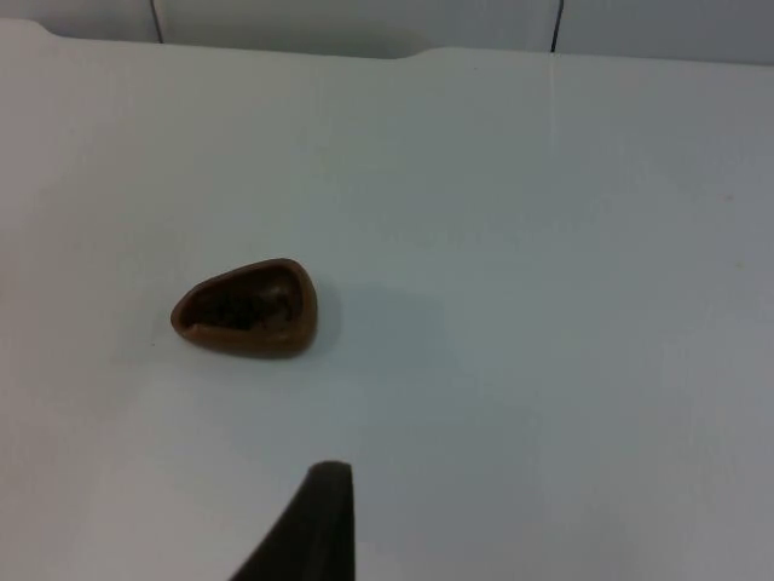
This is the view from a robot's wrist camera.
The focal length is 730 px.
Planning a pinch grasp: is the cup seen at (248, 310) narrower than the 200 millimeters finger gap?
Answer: yep
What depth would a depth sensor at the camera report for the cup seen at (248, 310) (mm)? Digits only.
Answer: 502
